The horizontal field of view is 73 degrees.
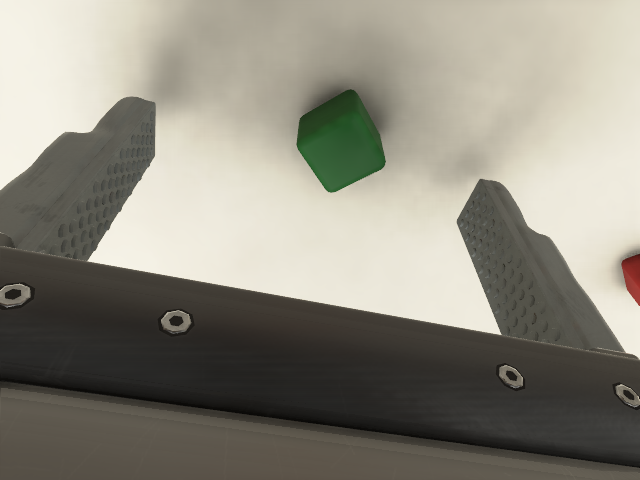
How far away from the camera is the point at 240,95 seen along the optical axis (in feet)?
0.513

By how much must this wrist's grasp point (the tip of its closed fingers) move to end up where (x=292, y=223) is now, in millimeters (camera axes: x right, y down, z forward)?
(-12, 18, 42)

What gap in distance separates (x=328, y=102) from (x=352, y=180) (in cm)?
2.9

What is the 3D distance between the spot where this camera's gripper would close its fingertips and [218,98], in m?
0.046

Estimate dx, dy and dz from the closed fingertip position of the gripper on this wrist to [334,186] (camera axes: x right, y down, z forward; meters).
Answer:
(0.005, 0.007, 0.002)

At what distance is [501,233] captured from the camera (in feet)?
0.433

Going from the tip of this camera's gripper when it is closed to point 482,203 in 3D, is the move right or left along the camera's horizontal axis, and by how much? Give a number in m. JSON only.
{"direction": "right", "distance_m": 0.055}

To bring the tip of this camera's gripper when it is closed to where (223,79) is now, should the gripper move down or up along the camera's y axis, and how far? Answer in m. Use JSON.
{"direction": "up", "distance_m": 0.031}

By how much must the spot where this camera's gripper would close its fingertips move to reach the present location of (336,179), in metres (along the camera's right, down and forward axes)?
(0.006, 0.004, 0.000)

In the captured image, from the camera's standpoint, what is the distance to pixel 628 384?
72mm

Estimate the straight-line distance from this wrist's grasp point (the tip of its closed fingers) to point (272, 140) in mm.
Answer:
28

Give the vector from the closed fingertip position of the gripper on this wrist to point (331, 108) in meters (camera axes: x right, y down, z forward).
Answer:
(0.004, -0.019, -0.003)

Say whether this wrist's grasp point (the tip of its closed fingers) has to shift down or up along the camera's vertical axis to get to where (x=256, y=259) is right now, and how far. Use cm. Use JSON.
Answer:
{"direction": "down", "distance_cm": 3.5}

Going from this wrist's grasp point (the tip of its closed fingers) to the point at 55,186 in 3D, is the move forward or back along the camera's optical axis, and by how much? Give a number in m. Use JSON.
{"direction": "back", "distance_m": 0.058}

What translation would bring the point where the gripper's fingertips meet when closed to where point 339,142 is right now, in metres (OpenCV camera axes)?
(0.006, -0.006, -0.009)

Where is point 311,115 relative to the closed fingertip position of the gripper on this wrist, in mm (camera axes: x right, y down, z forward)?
(-3, -19, 2)

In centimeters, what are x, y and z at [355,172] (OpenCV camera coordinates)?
(1.2, -2.3, 14.9)

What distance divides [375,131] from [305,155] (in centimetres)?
2.8

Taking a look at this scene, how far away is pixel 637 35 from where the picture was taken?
0.142m

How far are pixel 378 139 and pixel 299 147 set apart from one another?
2.9 centimetres
